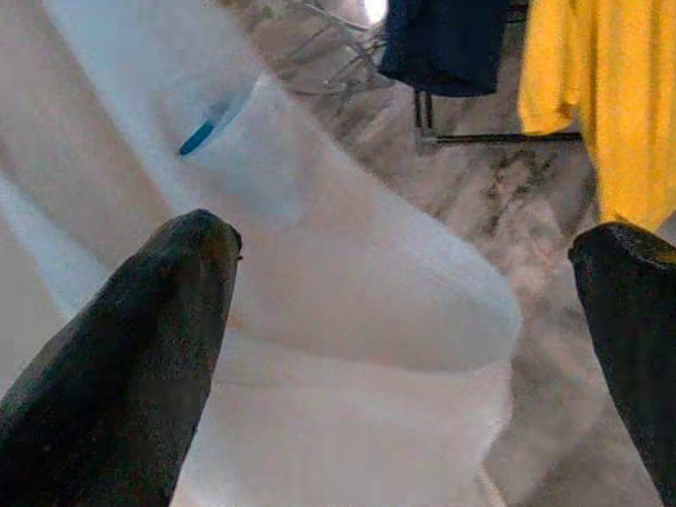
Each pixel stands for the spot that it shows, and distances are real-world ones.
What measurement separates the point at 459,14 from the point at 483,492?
0.616 meters

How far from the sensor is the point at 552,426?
0.752 meters

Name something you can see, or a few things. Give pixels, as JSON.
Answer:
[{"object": "white cloth", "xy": [275, 261]}]

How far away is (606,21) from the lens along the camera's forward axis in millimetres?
542

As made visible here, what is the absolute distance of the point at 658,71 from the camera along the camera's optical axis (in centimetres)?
59.8

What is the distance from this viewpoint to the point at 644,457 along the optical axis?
0.260 ft

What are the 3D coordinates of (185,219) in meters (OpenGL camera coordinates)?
(-0.028, 0.006, -0.097)

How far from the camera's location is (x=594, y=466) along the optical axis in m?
0.705

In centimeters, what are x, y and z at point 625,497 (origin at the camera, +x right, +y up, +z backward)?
(37.1, -31.5, -67.2)

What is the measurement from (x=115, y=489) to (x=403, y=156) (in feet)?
4.080

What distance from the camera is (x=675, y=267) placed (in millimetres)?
75

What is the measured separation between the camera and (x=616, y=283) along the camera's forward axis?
0.083 meters

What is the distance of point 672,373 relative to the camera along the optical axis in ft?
0.225

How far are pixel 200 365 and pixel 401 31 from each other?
560mm

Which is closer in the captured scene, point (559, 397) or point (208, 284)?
point (208, 284)

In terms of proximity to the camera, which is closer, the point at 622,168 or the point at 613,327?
the point at 613,327

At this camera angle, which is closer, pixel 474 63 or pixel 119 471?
pixel 119 471
